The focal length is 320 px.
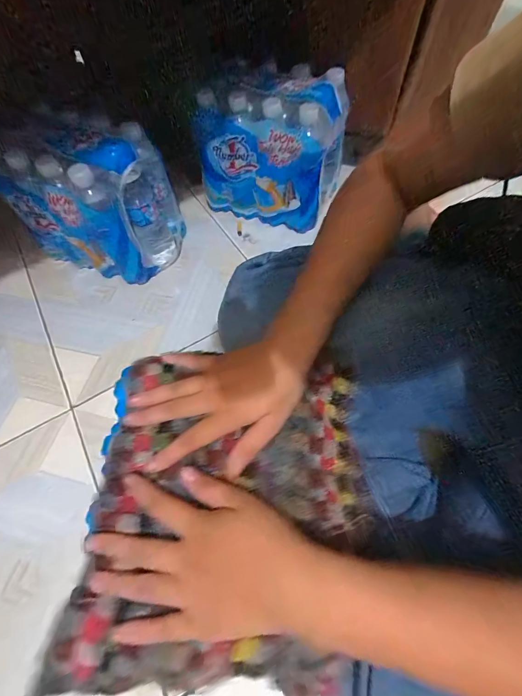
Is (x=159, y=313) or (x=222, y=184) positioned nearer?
(x=159, y=313)

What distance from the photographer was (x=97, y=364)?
0.555 metres

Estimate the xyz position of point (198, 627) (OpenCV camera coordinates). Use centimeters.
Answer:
(-4.3, 19.4, 22.3)

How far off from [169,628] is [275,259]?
371 mm

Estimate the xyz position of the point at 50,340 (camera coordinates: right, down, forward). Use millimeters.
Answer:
(-375, -14, 565)

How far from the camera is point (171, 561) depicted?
0.800 ft

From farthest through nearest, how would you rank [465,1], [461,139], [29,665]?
1. [465,1]
2. [29,665]
3. [461,139]

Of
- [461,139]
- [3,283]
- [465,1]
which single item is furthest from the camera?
[3,283]

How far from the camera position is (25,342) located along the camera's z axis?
1.881 ft

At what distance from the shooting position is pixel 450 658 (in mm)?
197

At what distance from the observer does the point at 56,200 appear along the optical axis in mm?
490

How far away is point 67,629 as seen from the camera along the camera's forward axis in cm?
23.3

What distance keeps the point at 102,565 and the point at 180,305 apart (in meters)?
0.450

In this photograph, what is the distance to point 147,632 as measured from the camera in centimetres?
22.7

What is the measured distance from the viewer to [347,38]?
559 mm

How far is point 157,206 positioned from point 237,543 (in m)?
0.563

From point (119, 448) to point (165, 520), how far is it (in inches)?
3.16

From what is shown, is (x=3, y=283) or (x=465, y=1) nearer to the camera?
(x=465, y=1)

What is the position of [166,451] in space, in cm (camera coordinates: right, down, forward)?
(-8.5, 9.3, 28.6)

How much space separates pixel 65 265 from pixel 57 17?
0.441 m

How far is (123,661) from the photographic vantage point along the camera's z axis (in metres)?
0.227

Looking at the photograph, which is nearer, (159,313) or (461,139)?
(461,139)

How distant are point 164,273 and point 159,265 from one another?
1.7cm
